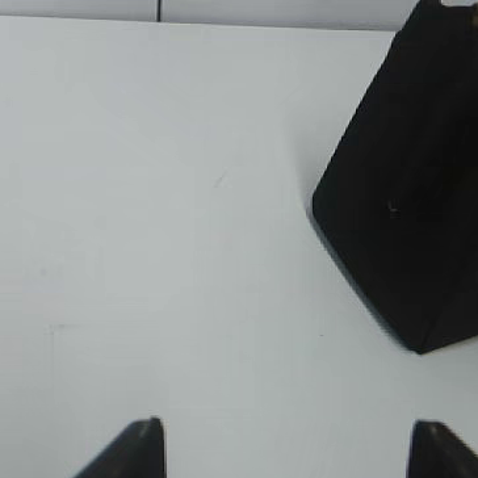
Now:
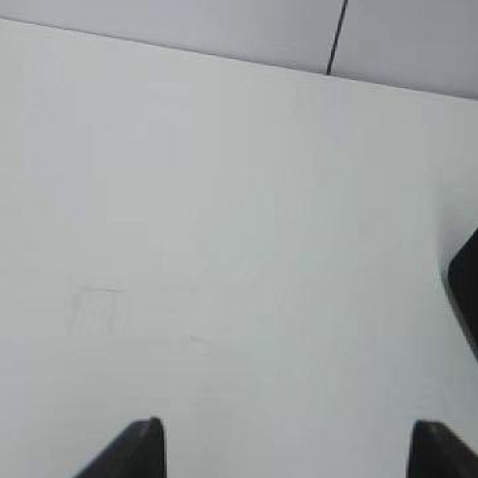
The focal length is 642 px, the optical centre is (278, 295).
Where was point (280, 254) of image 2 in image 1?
[140, 216]
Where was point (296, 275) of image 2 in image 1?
[161, 235]
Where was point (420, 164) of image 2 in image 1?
[267, 102]
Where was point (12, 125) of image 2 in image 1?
out of view
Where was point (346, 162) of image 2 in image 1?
[192, 110]
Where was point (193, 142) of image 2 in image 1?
[24, 111]
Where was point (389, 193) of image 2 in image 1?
[241, 136]
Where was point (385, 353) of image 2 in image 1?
[263, 297]
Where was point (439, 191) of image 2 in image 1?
[289, 126]
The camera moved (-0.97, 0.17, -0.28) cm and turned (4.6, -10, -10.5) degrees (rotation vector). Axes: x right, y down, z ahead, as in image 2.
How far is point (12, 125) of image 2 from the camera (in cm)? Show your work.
Same point in image 1: out of view, so can't triangulate
Depth by eye ~ 50.8 cm
